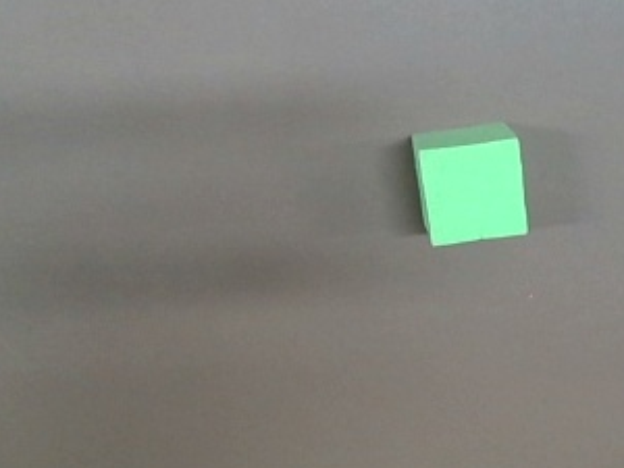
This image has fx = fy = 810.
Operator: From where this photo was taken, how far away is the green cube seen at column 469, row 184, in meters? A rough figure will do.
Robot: It's about 0.47 meters away.
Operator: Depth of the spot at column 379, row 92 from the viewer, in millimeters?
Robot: That's 517 millimeters.
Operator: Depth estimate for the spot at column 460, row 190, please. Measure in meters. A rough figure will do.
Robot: 0.47 meters from the camera.
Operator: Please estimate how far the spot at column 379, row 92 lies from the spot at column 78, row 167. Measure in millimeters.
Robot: Estimated: 207 millimeters.
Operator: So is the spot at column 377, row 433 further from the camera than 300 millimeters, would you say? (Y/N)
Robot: Y.
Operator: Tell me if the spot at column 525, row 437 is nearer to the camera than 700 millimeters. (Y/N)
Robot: Y.
